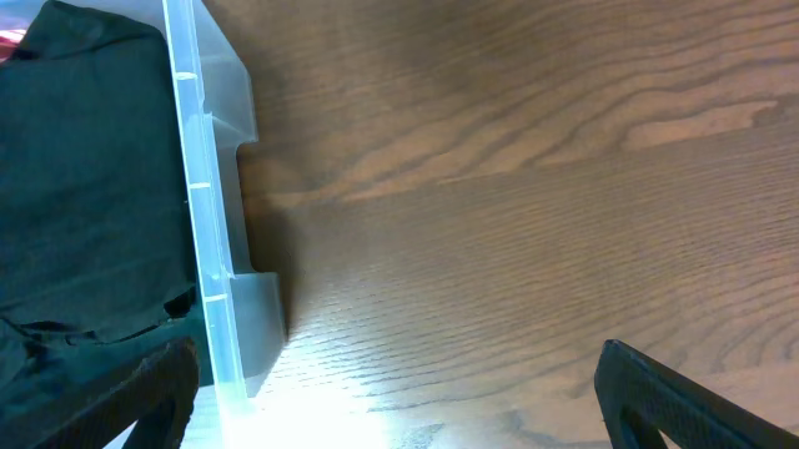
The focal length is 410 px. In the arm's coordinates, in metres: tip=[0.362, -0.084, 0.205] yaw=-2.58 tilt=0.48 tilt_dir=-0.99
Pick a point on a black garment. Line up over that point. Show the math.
Black garment: pixel (98, 253)
Where the gripper would land: (399, 284)
Error right in the picture ≈ -0.177 m
Error up in the picture ≈ 0.024 m
Picture right, in the arm's axes = (cos(yaw), sin(yaw)) = (cos(-2.58), sin(-2.58)) = (-0.846, -0.533)
Picture up, in the arm's axes = (-sin(yaw), cos(yaw)) = (0.533, -0.846)
Move = error right · picture right + error up · picture up = -0.177 · (-0.846, -0.533) + 0.024 · (0.533, -0.846) = (0.163, 0.074) m
Target = tip + move = (0.362, -0.084) + (0.163, 0.074) = (0.525, -0.010) m
Distance to move = √(0.163² + 0.074²) = 0.179 m
Lined up before moving (within 0.02 m)? 0.179 ≥ 0.02, so no
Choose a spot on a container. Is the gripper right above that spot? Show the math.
Container: pixel (215, 111)
Where the gripper would land: (399, 284)
Error right in the picture ≈ -0.095 m
Error up in the picture ≈ 0.099 m
Picture right, in the arm's axes = (cos(yaw), sin(yaw)) = (cos(-2.58), sin(-2.58)) = (-0.846, -0.533)
Picture up, in the arm's axes = (-sin(yaw), cos(yaw)) = (0.533, -0.846)
Move = error right · picture right + error up · picture up = -0.095 · (-0.846, -0.533) + 0.099 · (0.533, -0.846) = (0.133, -0.033) m
Target = tip + move = (0.362, -0.084) + (0.133, -0.033) = (0.495, -0.117) m
Distance to move = √(0.133² + (-0.033)²) = 0.137 m
Lined up (within 0.02 m)? 0.137 ≥ 0.02, so no
